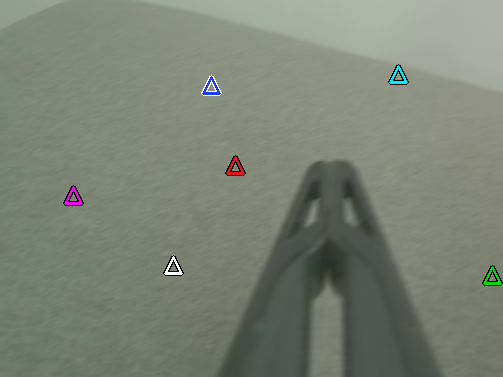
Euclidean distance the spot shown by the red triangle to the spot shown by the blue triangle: 9.7 cm
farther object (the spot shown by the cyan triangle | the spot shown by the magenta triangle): the spot shown by the cyan triangle
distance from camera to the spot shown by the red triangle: 27.1 cm
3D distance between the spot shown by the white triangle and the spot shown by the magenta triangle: 7.2 cm
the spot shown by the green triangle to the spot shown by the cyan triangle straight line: 24.8 cm
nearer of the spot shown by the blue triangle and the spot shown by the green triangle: the spot shown by the green triangle
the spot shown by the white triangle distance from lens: 22.2 cm
